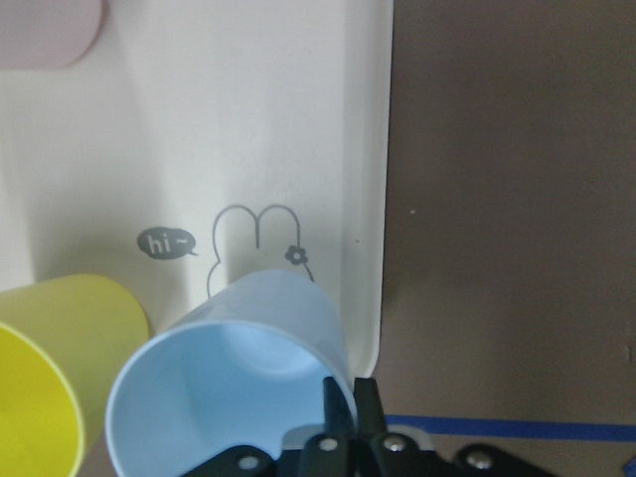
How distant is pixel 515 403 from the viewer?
26.7 cm

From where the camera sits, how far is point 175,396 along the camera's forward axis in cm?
17.2

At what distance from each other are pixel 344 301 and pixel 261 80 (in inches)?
4.96

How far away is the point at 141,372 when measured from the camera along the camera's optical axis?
15.4cm

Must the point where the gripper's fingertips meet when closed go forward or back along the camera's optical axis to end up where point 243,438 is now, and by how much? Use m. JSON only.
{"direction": "forward", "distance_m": 0.021}

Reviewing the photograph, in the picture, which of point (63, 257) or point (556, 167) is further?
point (63, 257)

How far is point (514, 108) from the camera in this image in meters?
0.235

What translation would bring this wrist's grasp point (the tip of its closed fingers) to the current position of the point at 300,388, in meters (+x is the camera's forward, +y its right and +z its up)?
(0.045, -0.021, -0.008)

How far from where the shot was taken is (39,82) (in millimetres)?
238

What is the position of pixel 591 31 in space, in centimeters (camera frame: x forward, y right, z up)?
(22.5, 13.3, 10.3)

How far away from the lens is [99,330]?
207mm

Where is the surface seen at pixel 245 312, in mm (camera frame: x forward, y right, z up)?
(148, -24, -23)

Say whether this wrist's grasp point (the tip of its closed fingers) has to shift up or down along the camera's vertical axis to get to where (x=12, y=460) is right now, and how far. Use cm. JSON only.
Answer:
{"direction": "down", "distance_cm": 3.7}

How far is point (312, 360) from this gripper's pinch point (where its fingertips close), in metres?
0.057

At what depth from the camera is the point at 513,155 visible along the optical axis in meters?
0.240

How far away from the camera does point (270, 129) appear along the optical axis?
24.2cm

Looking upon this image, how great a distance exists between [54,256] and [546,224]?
10.77 inches

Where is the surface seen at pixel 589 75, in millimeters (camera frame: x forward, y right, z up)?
(230, 135, 83)

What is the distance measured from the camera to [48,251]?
0.262m

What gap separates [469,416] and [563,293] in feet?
0.293

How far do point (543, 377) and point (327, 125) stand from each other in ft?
0.612

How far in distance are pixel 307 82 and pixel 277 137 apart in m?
0.032

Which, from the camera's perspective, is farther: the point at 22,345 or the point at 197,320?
the point at 22,345

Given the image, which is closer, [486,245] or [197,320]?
[197,320]

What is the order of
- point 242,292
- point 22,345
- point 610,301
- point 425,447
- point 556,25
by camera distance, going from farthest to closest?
point 610,301
point 556,25
point 22,345
point 242,292
point 425,447

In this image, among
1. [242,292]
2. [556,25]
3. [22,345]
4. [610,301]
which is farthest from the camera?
[610,301]

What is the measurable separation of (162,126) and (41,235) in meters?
0.095
